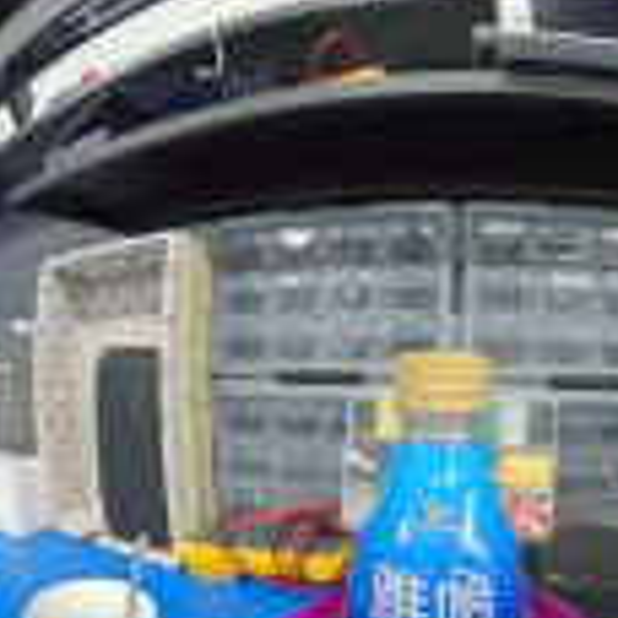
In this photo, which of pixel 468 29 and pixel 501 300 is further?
pixel 468 29

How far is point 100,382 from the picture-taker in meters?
0.499

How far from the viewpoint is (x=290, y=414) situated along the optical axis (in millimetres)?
513

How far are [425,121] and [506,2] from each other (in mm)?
146

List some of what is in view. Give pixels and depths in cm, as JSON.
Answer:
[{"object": "bottle", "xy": [441, 609], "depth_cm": 9.1}]

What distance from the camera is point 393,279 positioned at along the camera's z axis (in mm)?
487

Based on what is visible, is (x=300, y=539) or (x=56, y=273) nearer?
(x=300, y=539)

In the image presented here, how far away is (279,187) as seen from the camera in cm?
64.1

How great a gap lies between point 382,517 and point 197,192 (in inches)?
24.20

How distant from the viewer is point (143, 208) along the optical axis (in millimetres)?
727

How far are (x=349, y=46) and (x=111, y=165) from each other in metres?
0.351

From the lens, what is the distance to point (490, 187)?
58.1cm

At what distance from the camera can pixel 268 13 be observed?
541 mm

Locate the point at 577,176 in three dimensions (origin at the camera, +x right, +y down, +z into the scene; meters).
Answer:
(0.308, -0.175, 0.492)

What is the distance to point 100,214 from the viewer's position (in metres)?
0.720

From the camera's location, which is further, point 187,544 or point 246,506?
point 246,506

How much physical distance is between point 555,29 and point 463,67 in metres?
0.359

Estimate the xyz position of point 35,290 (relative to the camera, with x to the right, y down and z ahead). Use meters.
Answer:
(-0.627, -0.075, 0.928)
